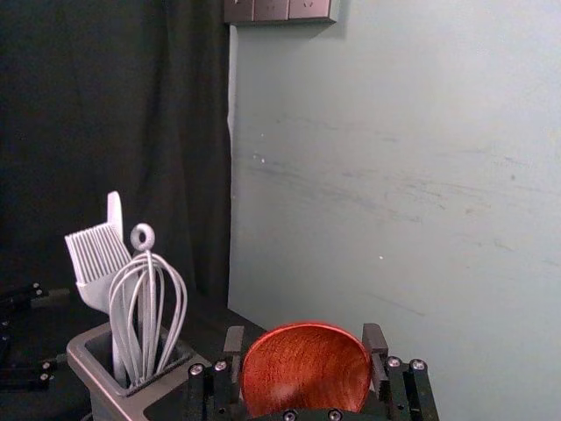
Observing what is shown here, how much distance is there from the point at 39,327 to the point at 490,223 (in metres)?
0.709

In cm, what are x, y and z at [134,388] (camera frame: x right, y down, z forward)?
(-8.8, 10.7, 20.6)

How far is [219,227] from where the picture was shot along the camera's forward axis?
883 mm

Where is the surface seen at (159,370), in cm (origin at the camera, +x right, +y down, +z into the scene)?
(-7.7, 10.2, 22.0)

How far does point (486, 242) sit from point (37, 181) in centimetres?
83.7

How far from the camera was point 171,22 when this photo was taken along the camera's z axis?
0.706 meters

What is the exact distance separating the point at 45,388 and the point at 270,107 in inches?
25.26

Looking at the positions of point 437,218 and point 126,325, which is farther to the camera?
point 437,218

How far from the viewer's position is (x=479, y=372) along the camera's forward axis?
0.640 m

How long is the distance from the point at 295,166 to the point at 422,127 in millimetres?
275

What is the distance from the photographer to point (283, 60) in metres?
0.726

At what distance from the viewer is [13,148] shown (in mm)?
626

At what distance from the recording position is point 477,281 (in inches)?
23.85

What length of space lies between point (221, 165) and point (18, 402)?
1.914 feet

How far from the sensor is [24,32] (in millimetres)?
575

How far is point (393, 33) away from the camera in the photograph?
0.591m

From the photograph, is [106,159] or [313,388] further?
[106,159]

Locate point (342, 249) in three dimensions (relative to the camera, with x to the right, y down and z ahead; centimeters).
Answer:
(13.5, 8.3, 74.8)

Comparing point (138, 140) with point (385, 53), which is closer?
point (385, 53)

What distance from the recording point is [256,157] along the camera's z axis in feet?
2.719

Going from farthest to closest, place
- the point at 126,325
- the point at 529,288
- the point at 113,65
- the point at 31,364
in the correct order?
1. the point at 113,65
2. the point at 529,288
3. the point at 31,364
4. the point at 126,325

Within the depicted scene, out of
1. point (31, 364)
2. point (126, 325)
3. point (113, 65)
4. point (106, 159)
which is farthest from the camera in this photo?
point (106, 159)

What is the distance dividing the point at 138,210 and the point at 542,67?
802 millimetres
